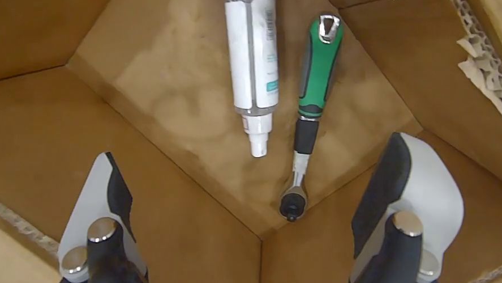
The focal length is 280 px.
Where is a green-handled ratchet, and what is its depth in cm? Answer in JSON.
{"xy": [316, 76], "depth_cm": 24.2}
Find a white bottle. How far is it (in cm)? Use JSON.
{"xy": [252, 52], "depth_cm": 21.8}
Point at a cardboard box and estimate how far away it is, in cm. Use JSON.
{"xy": [19, 121], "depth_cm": 18.6}
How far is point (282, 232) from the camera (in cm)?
31.5
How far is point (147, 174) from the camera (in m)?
0.25
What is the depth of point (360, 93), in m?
0.27
